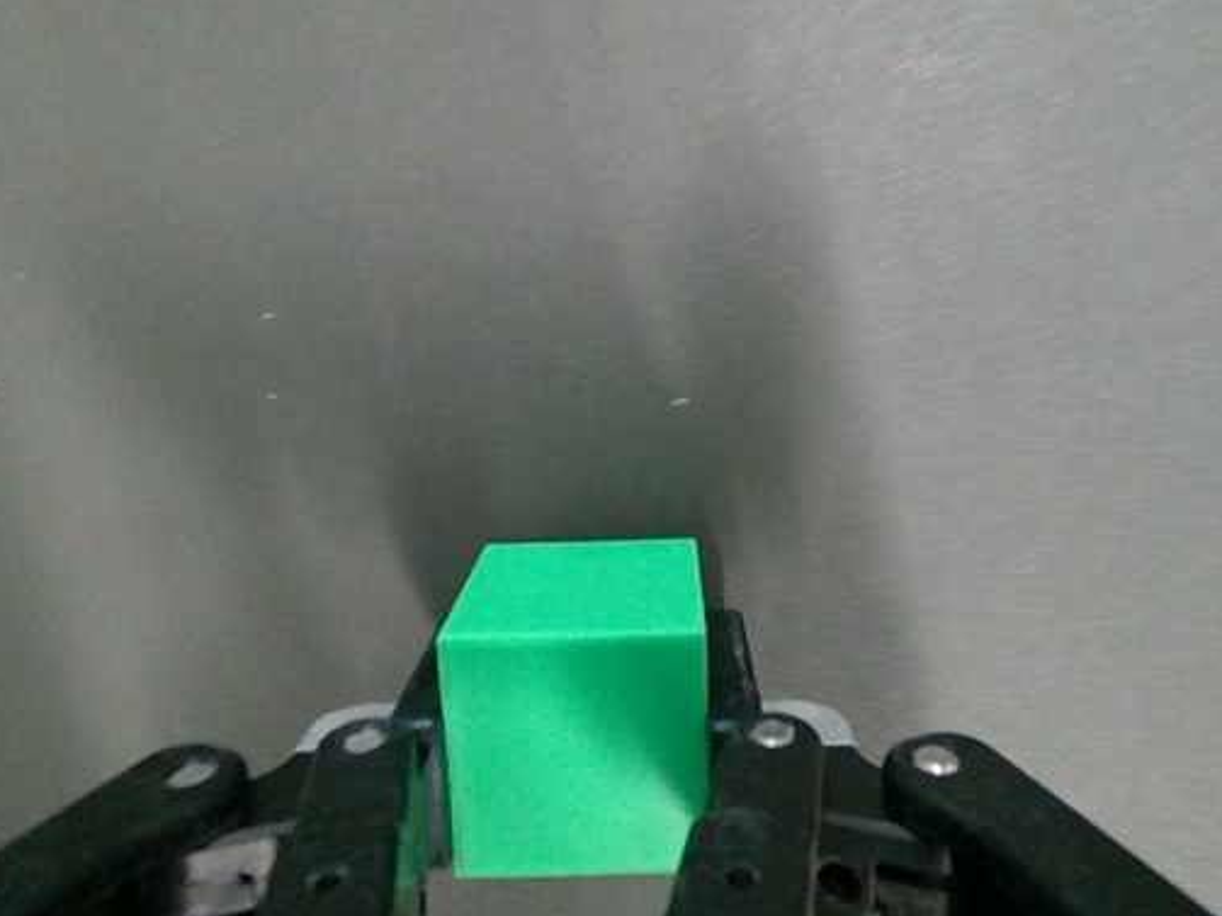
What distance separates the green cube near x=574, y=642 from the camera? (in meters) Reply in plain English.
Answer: From the viewpoint of this photo, the green cube near x=574, y=642 is 0.120 meters away.
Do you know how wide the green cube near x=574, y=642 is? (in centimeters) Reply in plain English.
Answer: Edge to edge, the green cube near x=574, y=642 spans 3.4 centimeters.
